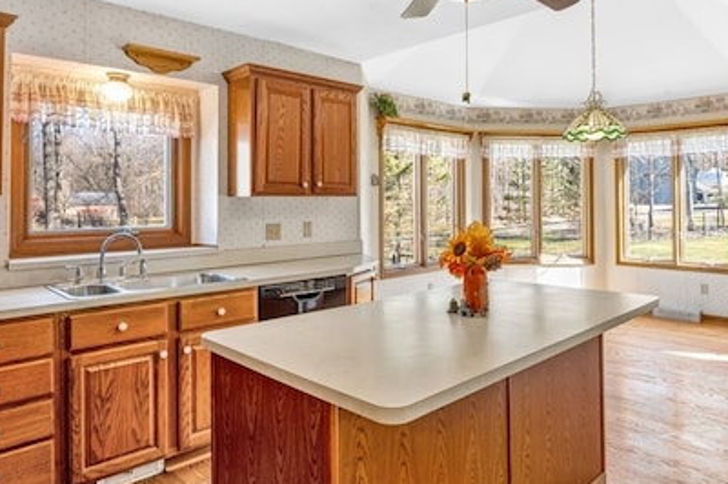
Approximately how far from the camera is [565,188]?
5.98 m

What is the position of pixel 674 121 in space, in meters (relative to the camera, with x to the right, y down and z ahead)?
(3.39, -1.32, 5.29)

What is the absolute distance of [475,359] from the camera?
153 centimetres

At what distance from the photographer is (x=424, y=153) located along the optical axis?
17.4 ft

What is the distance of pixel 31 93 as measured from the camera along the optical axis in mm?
2961

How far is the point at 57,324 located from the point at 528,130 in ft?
16.1

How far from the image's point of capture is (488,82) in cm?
540

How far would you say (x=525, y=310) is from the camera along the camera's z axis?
215cm

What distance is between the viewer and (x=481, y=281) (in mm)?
2100

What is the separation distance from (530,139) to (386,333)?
15.1 ft

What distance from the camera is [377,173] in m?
4.83

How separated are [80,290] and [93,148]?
0.91 meters

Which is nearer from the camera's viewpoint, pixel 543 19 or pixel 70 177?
pixel 70 177

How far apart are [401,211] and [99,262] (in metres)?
2.84

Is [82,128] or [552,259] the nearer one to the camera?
[82,128]

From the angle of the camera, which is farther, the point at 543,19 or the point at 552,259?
the point at 552,259

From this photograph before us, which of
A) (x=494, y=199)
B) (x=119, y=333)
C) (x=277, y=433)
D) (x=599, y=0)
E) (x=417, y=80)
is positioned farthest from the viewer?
(x=494, y=199)

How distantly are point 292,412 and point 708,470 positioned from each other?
2.23m

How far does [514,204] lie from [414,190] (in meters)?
1.42

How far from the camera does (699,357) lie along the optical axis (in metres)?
4.14

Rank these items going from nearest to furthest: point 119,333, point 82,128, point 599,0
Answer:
point 119,333 < point 82,128 < point 599,0

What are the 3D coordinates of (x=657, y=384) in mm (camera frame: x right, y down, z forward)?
(2100, 1012, 3630)

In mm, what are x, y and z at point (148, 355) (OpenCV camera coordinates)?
(-1016, 532, 2754)
